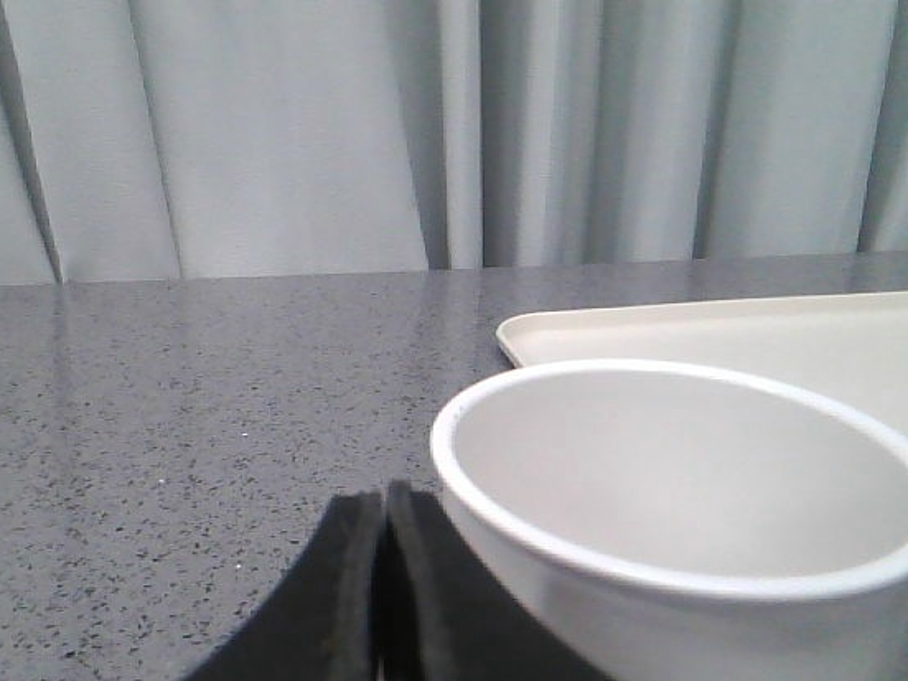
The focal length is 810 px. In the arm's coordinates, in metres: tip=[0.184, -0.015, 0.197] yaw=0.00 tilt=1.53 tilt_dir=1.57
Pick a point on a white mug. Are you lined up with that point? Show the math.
White mug: at (678, 544)
Spot straight below the gripper: below the image
Gap right in the image ≈ 0.077 m
Gap up in the image ≈ 0.075 m
Image right, in the arm's axes = (cos(yaw), sin(yaw)) = (cos(0.00), sin(0.00)) = (1.000, 0.000)
Image up, in the arm's axes = (-sin(yaw), cos(yaw)) = (0.000, 1.000)
Move = gap right * image right + gap up * image up = 0.077 * (1.000, 0.000) + 0.075 * (0.000, 1.000) = (0.077, 0.075) m
New position = tip + move = (0.184, -0.015) + (0.077, 0.075) = (0.261, 0.060) m
Distance to move = sqrt(0.077^2 + 0.075^2) = 0.107 m
Lined up (within 0.02 m)? 0.107 >= 0.02, so no
